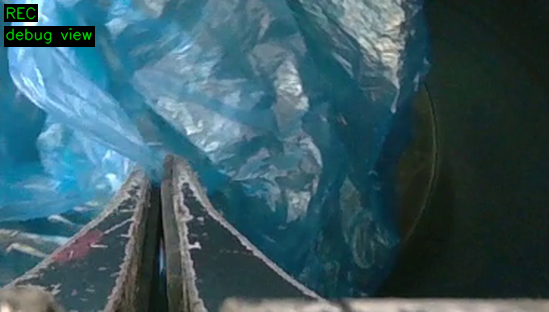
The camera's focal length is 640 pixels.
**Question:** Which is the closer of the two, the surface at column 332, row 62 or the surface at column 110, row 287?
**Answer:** the surface at column 110, row 287

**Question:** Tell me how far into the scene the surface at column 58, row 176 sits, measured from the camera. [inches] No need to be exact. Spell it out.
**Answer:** seven inches

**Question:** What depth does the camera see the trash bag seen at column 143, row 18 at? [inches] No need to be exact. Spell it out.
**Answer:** seven inches

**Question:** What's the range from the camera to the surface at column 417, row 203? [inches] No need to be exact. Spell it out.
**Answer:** fifteen inches

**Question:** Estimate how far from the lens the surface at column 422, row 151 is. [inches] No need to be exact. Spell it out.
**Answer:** fifteen inches

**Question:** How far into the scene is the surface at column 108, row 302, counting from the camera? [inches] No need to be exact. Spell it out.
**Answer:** three inches

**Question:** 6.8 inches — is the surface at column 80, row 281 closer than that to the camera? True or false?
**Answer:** true

